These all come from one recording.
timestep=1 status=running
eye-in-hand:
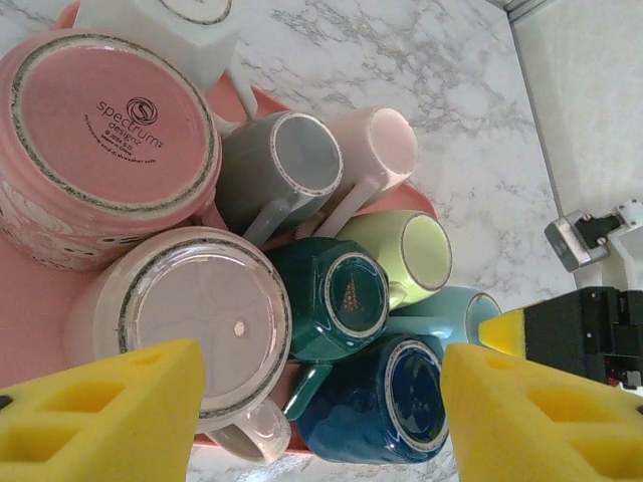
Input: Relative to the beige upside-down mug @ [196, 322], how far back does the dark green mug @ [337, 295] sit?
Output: around 5.2 cm
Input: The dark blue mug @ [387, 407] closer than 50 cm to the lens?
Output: yes
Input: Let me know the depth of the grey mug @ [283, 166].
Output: around 21.6 cm
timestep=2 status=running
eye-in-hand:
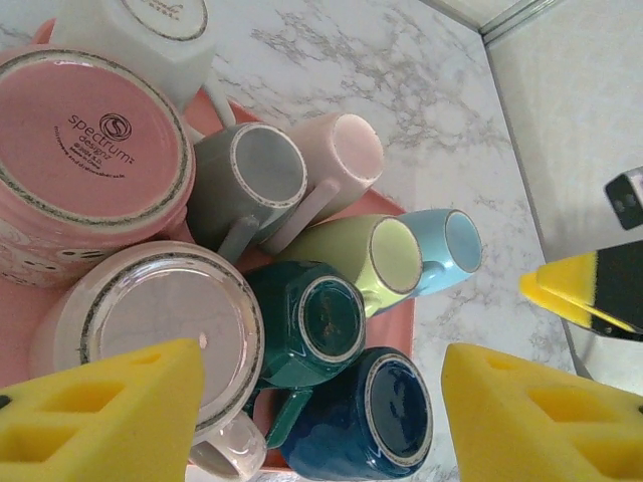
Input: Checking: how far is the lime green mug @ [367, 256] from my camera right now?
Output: around 26.0 cm
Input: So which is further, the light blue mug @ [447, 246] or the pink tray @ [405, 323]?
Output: the pink tray
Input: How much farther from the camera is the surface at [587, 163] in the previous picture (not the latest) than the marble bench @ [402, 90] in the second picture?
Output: 19.3 cm
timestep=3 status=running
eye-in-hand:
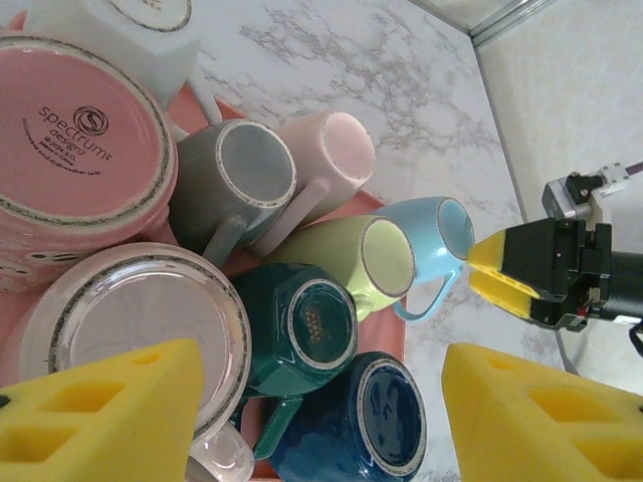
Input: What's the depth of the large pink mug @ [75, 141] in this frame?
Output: around 14.6 cm
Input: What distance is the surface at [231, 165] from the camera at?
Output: around 20.4 cm
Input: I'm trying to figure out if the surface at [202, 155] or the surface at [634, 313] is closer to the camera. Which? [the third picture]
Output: the surface at [202, 155]
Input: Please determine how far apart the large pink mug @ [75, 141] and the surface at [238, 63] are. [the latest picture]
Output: around 25.0 cm
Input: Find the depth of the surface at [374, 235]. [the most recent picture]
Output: around 26.4 cm
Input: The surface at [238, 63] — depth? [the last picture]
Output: around 36.2 cm
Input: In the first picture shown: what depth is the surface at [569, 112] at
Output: around 73.9 cm
